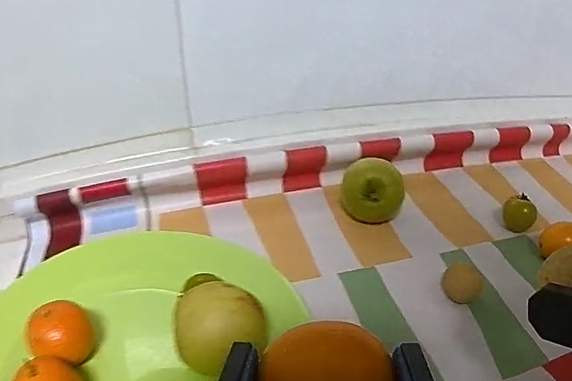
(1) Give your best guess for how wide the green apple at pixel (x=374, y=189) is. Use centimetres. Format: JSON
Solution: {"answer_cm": 4.7}
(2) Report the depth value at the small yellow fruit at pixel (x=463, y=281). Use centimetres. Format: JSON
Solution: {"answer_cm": 28.4}
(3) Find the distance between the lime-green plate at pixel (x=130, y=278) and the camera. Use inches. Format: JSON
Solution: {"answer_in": 11.5}
